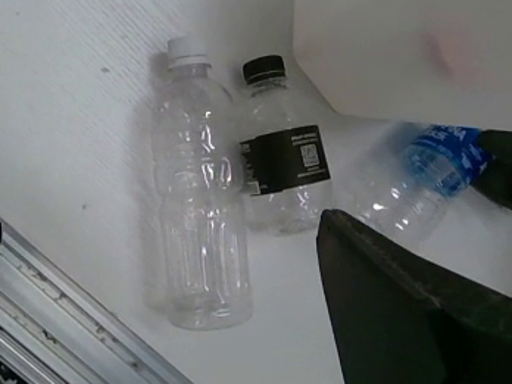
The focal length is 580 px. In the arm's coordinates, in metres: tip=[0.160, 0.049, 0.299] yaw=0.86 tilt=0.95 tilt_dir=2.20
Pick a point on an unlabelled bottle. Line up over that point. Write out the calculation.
Unlabelled bottle: at (197, 164)
Going straight down, the gripper lands at: (51, 189)
Offset right in the image: about 0.098 m
Offset up in the image: about 0.018 m
Image right, in the arm's axes = (cos(yaw), sin(yaw)) = (cos(0.86), sin(0.86)) = (0.652, 0.758)
Image up, in the arm's axes = (-sin(yaw), cos(yaw)) = (-0.758, 0.652)
Move = offset right * image right + offset up * image up = 0.098 * (0.652, 0.758) + 0.018 * (-0.758, 0.652) = (0.050, 0.086) m
Target = tip + move = (0.160, 0.049) + (0.050, 0.086) = (0.210, 0.135) m
Length of the move = sqrt(0.050^2 + 0.086^2) = 0.099 m
Already lined up (within 0.02 m)? 0.099 >= 0.02, so no
